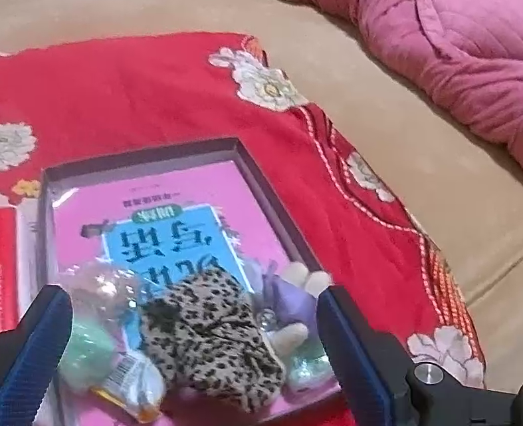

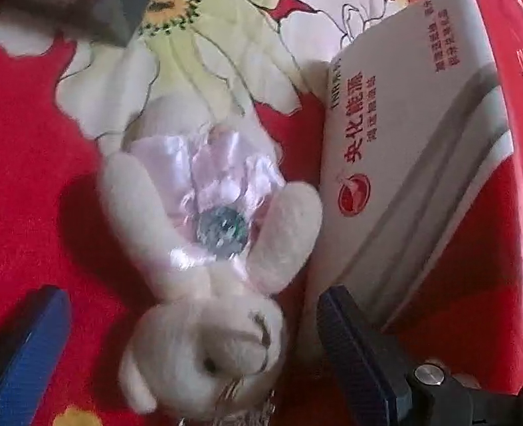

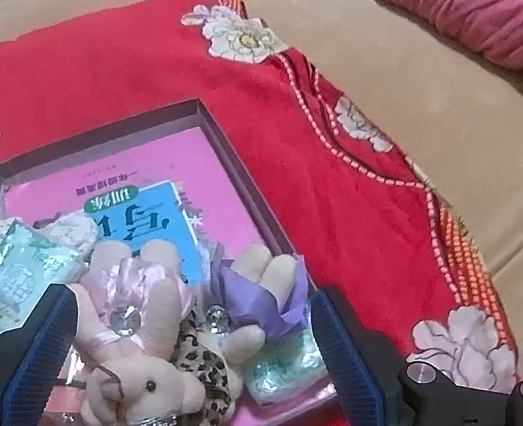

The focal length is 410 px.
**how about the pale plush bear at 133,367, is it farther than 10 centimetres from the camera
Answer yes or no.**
Yes.

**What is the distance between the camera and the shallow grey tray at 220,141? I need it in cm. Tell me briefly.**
It's 37.0 centimetres away.

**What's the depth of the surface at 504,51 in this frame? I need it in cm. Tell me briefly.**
I'd say 43.6 centimetres.

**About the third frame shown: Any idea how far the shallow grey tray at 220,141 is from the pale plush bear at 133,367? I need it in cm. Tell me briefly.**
24.4 centimetres

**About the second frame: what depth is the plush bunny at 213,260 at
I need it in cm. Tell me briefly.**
Close to 11.4 centimetres.

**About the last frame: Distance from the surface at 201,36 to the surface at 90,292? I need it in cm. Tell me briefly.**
They're about 41.7 centimetres apart.

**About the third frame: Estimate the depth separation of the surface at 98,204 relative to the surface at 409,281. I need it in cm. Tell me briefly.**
About 6.1 centimetres further away.

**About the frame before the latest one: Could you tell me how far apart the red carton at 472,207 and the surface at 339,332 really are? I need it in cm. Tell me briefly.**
Best guess: 5.1 centimetres.

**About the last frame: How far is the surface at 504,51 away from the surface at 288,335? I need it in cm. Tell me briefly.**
It comes to 45.6 centimetres.

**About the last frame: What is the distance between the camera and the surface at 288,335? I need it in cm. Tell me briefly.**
I'd say 23.2 centimetres.

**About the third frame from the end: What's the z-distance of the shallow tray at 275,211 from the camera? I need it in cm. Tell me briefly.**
Maybe 41.0 centimetres.

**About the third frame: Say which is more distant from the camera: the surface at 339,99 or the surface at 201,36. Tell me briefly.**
The farther one is the surface at 201,36.

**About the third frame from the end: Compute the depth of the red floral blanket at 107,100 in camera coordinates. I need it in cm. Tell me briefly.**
Somewhere near 54.5 centimetres.

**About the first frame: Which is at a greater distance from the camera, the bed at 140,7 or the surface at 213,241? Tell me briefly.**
It's the bed at 140,7.

